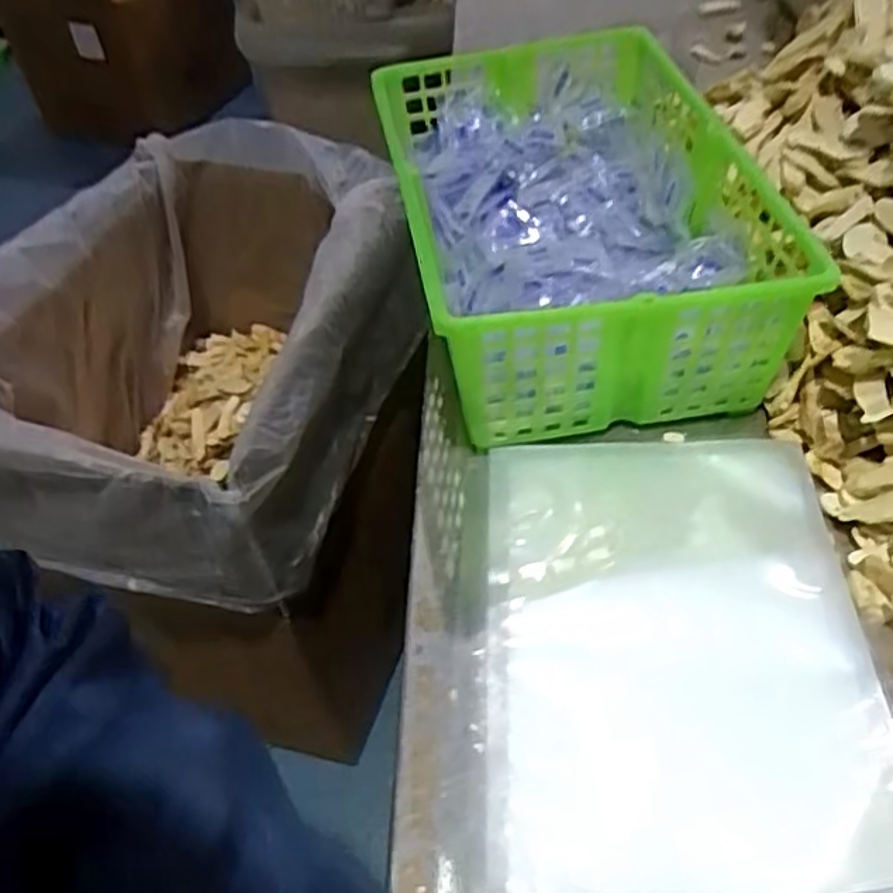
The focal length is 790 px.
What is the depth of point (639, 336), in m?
0.49
